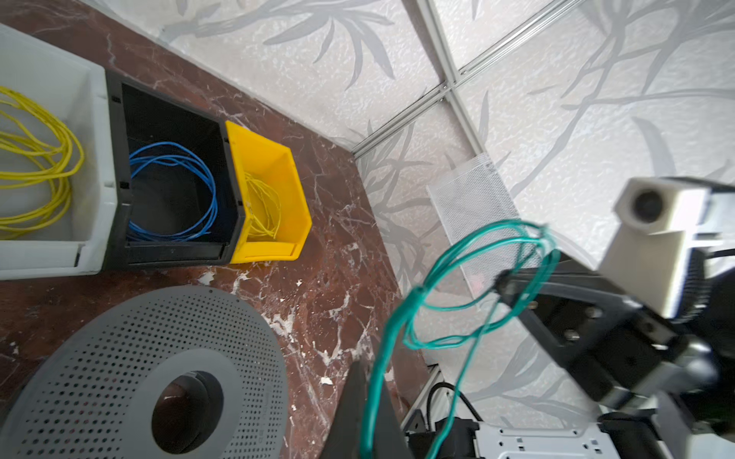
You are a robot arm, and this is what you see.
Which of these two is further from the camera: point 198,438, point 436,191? Point 436,191
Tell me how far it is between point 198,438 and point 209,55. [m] Roughly 0.575 metres
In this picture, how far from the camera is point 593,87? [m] Roughly 0.648 metres
